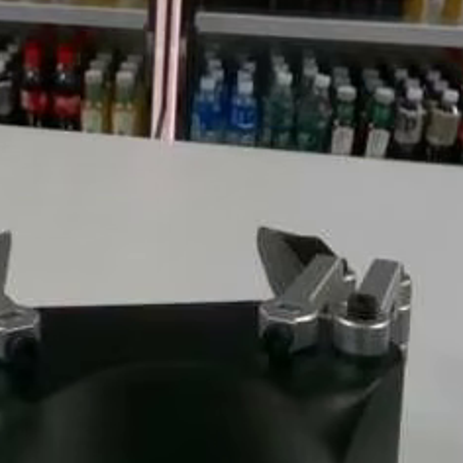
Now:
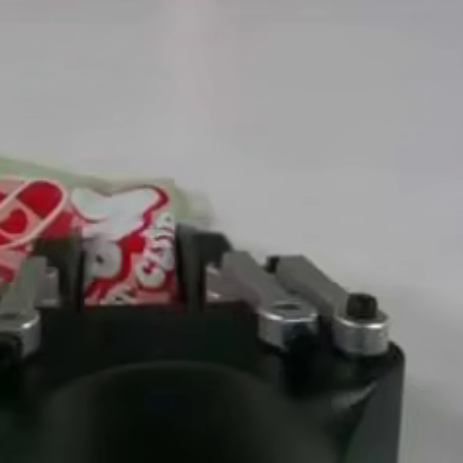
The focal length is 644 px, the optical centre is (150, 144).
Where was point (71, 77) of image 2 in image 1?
out of view
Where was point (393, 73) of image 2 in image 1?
[199, 227]
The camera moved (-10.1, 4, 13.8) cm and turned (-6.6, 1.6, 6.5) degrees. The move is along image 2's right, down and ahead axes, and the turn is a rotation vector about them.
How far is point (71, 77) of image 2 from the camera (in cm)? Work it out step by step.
Match in image 1: out of view, so can't triangulate
Depth ≈ 34.3 cm
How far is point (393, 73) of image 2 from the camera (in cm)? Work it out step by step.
Match in image 1: (199, 227)
Lens distortion: small
Corrected for the turn = (199, 227) rotated by (6.6, -1.6, -6.5) degrees = (185, 147)
Shift in x = 185 − 393 = -208 px
Pixels from centre = 185 − 150 = 35 px
Depth = (focal length × move right − pixels from centre × move ahead) ÷ shift = (644 × (-10.1) − 35 × 13.8) ÷ (-208) = (-6504.4 − 483) ÷ (-208) = -6987.4 ÷ (-208) = 33.6 cm
